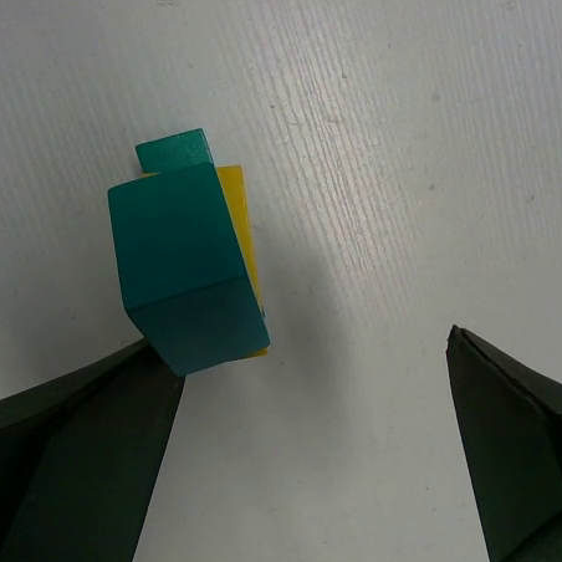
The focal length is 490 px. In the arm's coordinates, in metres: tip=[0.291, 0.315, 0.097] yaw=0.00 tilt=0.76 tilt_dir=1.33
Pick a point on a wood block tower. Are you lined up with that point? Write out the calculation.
Wood block tower: at (189, 271)
Where the gripper would land, going straight down: (286, 293)
Error right in the image ≈ -0.034 m
Error up in the image ≈ 0.027 m
Image right, in the arm's axes = (cos(yaw), sin(yaw)) = (cos(0.00), sin(0.00)) = (1.000, 0.000)
Image up, in the arm's axes = (-sin(yaw), cos(yaw)) = (0.000, 1.000)
Move = error right × image right + error up × image up = -0.034 × (1.000, 0.000) + 0.027 × (0.000, 1.000) = (-0.034, 0.027) m
Goal = tip + move = (0.291, 0.315) + (-0.034, 0.027) = (0.257, 0.342) m
Distance to move = √((-0.034)² + 0.027²) = 0.043 m
Lined up (within 0.02 m)? 0.043 ≥ 0.02, so no
